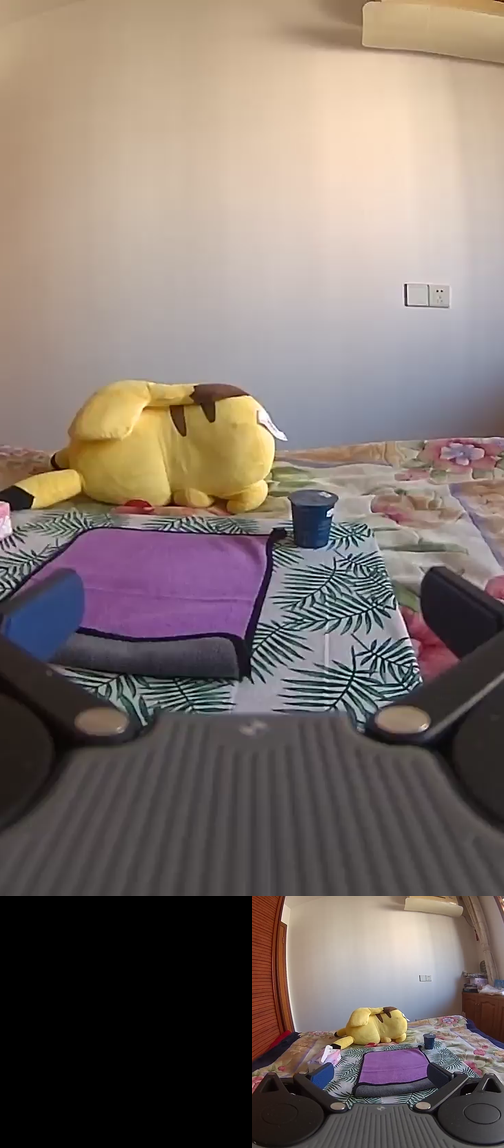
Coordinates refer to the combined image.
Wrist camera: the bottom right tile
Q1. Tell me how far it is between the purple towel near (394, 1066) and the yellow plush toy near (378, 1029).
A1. 33.9 cm

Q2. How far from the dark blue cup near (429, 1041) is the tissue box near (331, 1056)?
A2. 45.5 cm

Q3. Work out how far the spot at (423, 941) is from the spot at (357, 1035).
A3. 160.4 cm

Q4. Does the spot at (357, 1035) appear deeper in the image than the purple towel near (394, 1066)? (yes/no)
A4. Yes

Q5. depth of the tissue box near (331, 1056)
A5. 56.4 cm

